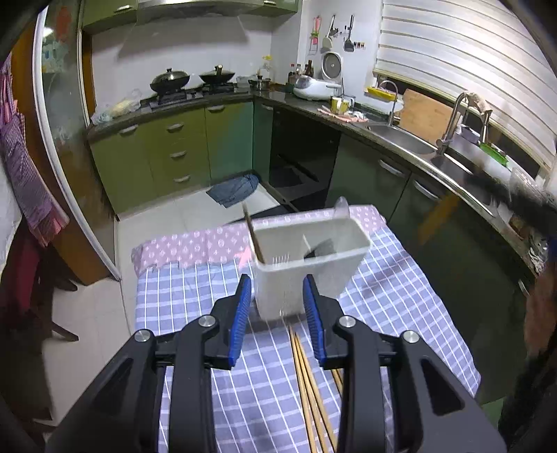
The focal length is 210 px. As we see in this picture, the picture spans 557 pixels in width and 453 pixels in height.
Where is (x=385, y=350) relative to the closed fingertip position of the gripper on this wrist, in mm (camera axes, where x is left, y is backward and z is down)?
(-39, 70, 9)

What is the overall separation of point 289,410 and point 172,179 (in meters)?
1.665

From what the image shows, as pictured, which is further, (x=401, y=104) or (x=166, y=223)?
(x=166, y=223)

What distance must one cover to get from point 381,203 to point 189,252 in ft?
2.724

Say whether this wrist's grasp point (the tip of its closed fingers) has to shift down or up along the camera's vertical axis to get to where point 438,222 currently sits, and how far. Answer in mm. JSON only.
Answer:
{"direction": "up", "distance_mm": 58}

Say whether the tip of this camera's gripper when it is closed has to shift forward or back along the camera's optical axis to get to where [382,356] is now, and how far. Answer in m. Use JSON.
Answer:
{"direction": "back", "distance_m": 0.071}

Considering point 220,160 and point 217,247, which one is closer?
point 217,247

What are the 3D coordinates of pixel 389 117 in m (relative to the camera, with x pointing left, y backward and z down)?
(-0.683, -1.039, -0.673)

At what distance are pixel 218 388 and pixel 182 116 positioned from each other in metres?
1.523

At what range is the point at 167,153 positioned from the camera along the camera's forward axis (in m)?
1.342

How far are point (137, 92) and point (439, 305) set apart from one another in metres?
2.033

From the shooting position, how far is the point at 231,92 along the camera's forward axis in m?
1.406

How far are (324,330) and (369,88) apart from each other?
1601 mm

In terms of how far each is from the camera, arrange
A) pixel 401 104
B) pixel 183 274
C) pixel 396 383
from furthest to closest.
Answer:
pixel 401 104, pixel 183 274, pixel 396 383

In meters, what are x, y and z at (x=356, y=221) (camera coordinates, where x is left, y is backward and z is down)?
(-0.106, -0.272, -0.010)

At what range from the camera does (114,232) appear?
4.175 feet

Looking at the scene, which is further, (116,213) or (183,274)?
(116,213)

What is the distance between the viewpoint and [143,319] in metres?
0.297

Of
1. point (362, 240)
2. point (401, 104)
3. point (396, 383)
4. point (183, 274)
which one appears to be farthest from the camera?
point (401, 104)

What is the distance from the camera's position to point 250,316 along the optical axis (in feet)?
1.074

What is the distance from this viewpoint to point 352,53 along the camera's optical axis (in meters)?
1.111

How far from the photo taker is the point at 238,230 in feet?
1.516

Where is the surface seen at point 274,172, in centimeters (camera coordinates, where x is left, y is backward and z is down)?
(1.2, -161.7, -43.3)

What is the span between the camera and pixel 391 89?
43.65 inches

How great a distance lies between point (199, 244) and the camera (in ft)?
1.402

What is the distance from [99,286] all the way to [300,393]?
4.691 ft

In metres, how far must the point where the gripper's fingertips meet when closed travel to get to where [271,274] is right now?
0.089
